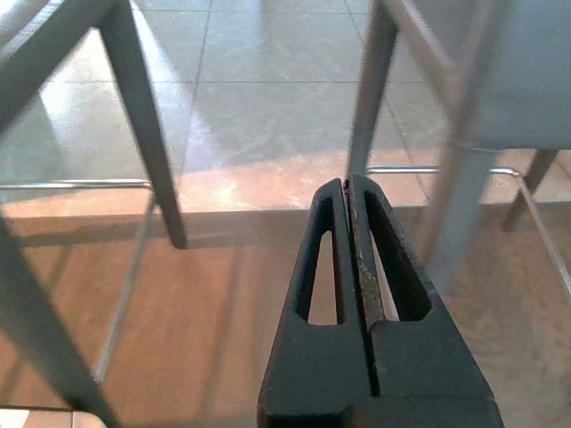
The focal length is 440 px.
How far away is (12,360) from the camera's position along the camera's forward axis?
31.28 inches

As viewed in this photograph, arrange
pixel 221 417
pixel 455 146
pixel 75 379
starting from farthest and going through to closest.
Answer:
pixel 221 417 > pixel 75 379 > pixel 455 146

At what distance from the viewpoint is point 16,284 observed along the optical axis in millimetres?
380

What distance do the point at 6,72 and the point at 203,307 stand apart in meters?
0.618

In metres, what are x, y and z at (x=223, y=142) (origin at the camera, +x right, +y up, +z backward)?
(-0.171, 0.203, -1.270)

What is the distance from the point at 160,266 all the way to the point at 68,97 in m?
0.751

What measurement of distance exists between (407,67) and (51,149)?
1197 millimetres

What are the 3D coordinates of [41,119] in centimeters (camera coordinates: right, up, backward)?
(-69.3, 26.9, -130.2)

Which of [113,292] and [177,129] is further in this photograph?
[177,129]

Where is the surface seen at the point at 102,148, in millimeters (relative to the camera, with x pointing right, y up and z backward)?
(-489, 176, -1220)

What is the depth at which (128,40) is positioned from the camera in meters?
0.622

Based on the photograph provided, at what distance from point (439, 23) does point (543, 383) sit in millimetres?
674

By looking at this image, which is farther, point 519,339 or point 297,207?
point 297,207

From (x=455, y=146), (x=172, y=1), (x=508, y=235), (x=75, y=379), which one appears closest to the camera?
(x=455, y=146)

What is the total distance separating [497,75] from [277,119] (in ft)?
3.510

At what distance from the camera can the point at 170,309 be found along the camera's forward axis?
2.911ft

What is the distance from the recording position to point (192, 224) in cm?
105.1

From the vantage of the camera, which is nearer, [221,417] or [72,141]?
[221,417]

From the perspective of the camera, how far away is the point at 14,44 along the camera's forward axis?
36.4 centimetres

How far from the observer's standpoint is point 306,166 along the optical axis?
47.04 inches

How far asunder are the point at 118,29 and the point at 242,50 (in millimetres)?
1120

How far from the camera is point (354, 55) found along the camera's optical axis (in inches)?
64.22

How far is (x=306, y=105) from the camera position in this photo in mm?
1396
